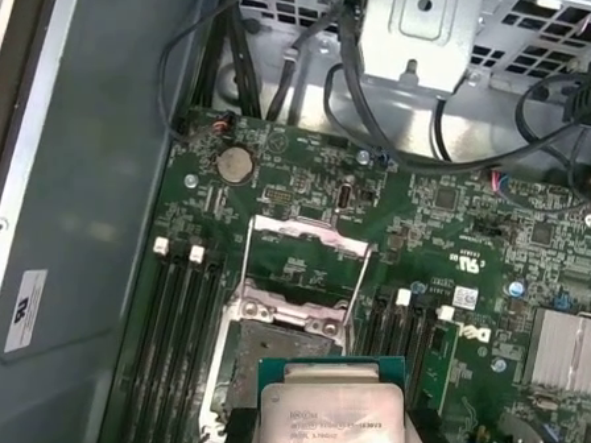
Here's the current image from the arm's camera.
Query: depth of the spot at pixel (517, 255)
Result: 0.296 meters
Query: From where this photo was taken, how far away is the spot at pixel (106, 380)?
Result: 0.293 meters
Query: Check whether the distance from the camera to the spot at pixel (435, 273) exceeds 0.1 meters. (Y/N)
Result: Y
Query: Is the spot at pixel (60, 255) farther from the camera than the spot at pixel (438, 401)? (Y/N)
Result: N
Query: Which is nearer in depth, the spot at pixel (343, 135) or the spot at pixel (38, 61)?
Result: the spot at pixel (38, 61)
